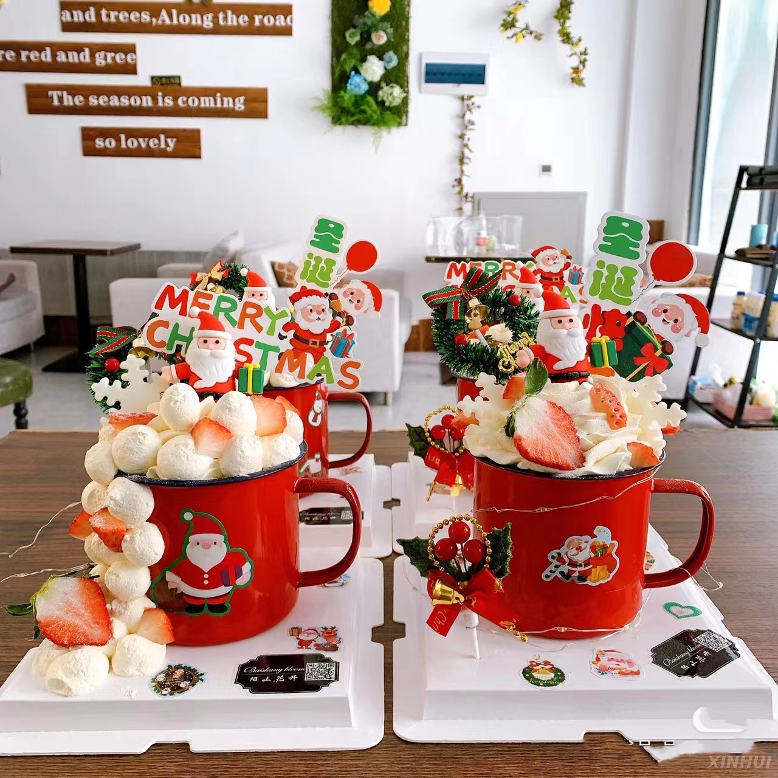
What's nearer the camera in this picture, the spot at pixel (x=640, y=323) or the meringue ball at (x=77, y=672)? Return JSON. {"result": "meringue ball at (x=77, y=672)"}
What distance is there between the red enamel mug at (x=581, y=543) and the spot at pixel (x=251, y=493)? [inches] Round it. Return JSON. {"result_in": 6}
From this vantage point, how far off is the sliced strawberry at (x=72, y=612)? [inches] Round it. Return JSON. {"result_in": 21}
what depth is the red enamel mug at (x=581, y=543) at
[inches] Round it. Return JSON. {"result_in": 22}
